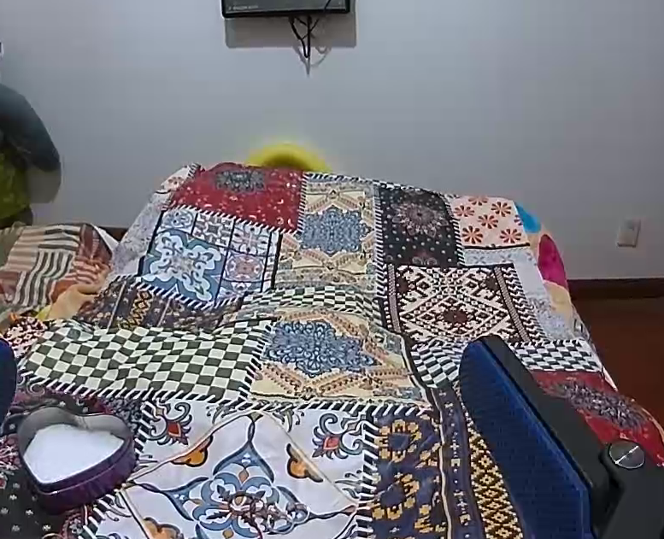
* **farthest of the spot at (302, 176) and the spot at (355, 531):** spot at (302, 176)
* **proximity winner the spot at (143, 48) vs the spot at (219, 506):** spot at (219, 506)
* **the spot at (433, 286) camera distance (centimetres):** 83.5
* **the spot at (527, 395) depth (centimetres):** 9.5
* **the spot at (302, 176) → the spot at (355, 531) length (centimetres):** 78.4
